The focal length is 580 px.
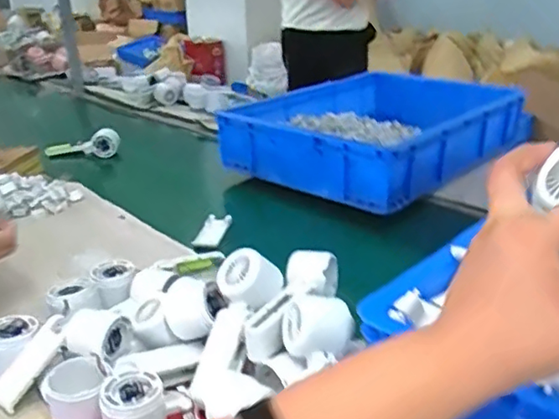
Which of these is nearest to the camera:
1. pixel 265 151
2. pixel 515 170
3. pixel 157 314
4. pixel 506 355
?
pixel 506 355

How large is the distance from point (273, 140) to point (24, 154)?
1.689 feet

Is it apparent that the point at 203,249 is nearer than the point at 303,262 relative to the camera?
No

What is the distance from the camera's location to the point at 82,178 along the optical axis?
131.2 centimetres

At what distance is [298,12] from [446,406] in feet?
6.911

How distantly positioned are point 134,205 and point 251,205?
1.047 feet

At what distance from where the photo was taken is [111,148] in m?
1.316

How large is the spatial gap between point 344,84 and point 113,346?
966mm

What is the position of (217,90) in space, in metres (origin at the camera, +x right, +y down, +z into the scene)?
(-0.172, -0.329, 1.615)

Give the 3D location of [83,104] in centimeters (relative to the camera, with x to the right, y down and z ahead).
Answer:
(-63.4, -34.0, 188.4)

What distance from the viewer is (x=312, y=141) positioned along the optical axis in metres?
0.985

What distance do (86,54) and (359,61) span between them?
109.6cm

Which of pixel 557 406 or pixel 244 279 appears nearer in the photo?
pixel 557 406

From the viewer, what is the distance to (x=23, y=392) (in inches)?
23.28

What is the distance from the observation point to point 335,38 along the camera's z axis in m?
2.246

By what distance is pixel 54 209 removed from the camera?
104.3 cm

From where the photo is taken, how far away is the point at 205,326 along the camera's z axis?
613mm

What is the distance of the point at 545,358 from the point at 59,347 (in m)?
0.477

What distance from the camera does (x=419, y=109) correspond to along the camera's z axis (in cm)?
152.0

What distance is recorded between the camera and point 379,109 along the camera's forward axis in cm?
151.1

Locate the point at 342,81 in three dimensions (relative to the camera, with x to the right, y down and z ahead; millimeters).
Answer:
(151, -307, 1397)

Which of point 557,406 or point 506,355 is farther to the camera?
point 557,406

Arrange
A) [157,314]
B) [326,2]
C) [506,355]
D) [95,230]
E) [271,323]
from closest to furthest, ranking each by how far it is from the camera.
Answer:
1. [506,355]
2. [271,323]
3. [157,314]
4. [95,230]
5. [326,2]
